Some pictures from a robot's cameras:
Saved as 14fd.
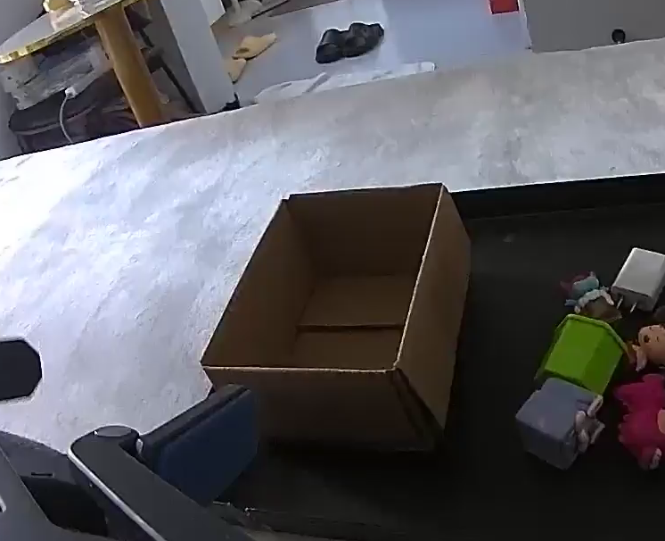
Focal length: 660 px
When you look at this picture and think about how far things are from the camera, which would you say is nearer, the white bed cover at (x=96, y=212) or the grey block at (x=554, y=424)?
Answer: the grey block
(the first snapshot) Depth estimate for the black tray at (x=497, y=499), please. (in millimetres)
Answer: 393 mm
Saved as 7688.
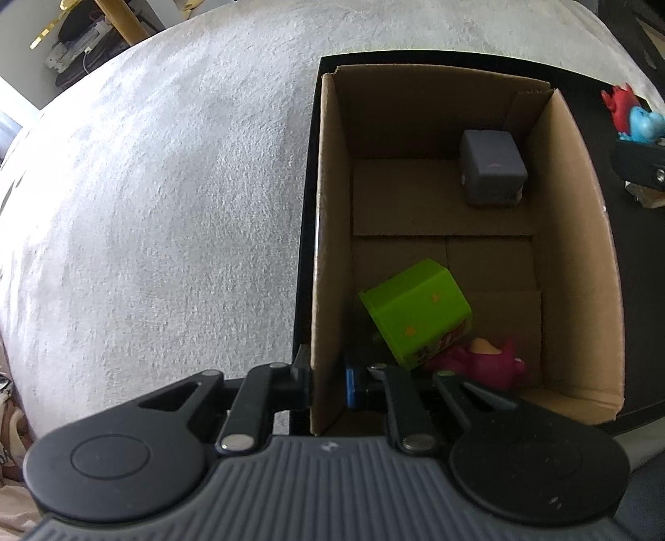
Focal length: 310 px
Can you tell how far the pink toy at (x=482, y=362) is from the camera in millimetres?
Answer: 151 mm
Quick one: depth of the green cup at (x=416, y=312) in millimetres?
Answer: 145 mm
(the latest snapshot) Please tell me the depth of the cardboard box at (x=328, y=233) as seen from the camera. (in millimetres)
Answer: 133 mm
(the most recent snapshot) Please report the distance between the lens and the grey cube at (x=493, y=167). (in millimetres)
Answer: 163 mm
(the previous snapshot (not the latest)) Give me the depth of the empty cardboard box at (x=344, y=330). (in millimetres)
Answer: 547 mm
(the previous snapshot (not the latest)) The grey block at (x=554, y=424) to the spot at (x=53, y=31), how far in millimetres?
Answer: 1125 mm
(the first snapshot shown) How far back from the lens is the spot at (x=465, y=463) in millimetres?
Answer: 421 mm
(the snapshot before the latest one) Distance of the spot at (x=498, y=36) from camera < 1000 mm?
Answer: no
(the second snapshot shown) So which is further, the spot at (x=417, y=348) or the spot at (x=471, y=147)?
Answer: the spot at (x=471, y=147)
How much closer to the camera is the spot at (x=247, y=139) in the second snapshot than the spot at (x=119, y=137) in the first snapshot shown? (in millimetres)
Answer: 901 mm
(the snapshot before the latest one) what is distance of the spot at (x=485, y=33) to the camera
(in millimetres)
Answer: 2145 mm
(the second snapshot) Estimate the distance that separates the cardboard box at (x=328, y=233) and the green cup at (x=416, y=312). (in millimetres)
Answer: 56 mm
